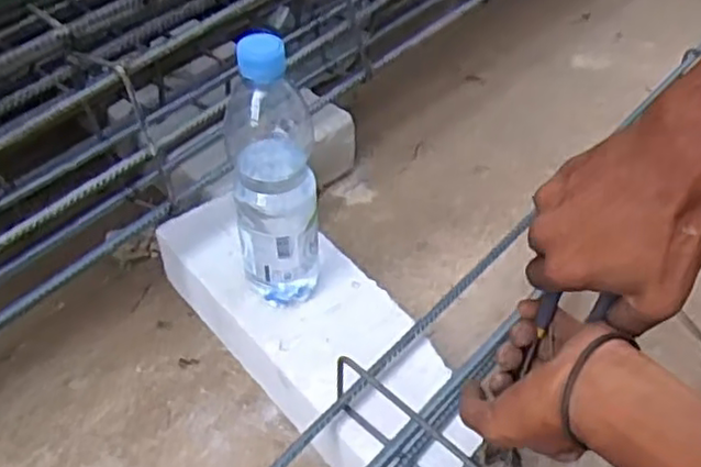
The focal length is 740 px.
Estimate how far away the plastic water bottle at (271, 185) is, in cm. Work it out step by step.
Endpoints: (253, 32), (291, 304)
Physical size ≈ 21.8 cm
Apparent size = √((291 - 253)² + (304 - 32)²) = 275 px
Distance = focal length · physical size / apparent size = 740 · 21.8 / 275 = 58.7 cm
